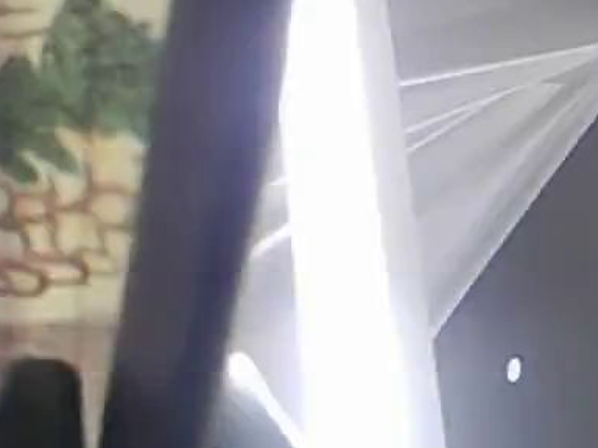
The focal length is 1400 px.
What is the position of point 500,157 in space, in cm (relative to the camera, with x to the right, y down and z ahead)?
(22.5, -7.6, 163.3)

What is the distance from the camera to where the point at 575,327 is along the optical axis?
4.24 m

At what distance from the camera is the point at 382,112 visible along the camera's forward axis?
28.2 cm

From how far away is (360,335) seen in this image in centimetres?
27.0

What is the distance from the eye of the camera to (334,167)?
284 mm

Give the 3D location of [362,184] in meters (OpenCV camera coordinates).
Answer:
(0.012, -0.008, 0.277)

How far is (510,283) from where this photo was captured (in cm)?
444.3

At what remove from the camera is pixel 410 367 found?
263mm

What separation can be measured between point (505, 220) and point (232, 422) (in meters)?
1.62

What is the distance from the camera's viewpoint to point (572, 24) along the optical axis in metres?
1.54

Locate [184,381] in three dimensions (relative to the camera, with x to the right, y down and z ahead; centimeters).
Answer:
(-0.8, 1.1, 9.4)

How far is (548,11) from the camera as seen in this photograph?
59.60 inches

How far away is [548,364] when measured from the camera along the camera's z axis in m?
4.33
